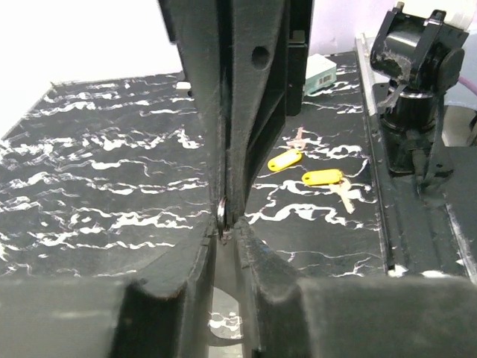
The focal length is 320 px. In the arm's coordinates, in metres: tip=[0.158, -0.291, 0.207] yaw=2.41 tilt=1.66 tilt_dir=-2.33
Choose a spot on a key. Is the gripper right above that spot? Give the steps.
Key: at (340, 188)
Going straight down, the gripper lands at: (225, 224)
Gap right in the image ≈ 0.105 m
Gap up in the image ≈ 0.181 m
Image right, in the arm's axes = (cos(yaw), sin(yaw)) = (cos(2.41), sin(2.41)) = (-0.744, 0.668)
Image up, in the arm's axes = (-sin(yaw), cos(yaw)) = (-0.668, -0.744)
Move = gap right × image right + gap up × image up = 0.105 × (-0.744, 0.668) + 0.181 × (-0.668, -0.744) = (-0.199, -0.065) m
New position = tip + move = (0.158, -0.291) + (-0.199, -0.065) = (-0.041, -0.356) m
Length of the move = √((-0.199)² + (-0.065)²) = 0.209 m
Lined up (within 0.02 m)? 0.209 ≥ 0.02, so no
